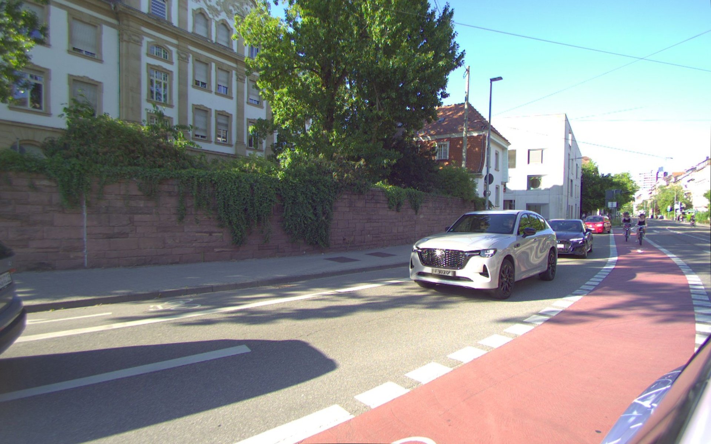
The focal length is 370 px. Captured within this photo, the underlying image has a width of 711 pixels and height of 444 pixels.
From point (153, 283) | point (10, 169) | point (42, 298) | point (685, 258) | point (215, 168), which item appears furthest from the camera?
point (685, 258)

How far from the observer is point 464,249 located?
22.0 feet

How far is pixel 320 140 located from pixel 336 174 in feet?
13.9

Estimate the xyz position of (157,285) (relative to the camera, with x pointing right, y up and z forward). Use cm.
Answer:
(-390, -131, 743)

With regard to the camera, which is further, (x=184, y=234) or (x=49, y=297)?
(x=184, y=234)

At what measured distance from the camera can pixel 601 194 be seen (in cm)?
7168

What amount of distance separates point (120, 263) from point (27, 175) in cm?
272

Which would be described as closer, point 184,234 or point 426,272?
point 426,272

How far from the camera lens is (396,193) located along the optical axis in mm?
15834

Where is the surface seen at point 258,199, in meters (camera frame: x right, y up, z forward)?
(-2.80, 0.52, 11.18)

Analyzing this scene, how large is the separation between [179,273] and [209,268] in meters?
0.81

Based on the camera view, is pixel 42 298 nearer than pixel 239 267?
Yes

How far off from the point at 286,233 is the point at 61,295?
6358mm

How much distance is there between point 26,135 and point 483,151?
104ft

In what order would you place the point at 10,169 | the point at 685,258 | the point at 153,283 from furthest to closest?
the point at 685,258, the point at 10,169, the point at 153,283

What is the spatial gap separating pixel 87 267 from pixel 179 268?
2093 mm

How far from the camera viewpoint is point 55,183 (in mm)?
8635

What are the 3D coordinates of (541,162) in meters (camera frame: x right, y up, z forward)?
(24.51, 6.78, 47.25)

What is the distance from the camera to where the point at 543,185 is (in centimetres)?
4752

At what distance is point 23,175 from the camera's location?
8373 mm

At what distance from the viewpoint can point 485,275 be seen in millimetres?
6573

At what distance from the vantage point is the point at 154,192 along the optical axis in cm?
963

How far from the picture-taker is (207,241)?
1045 cm
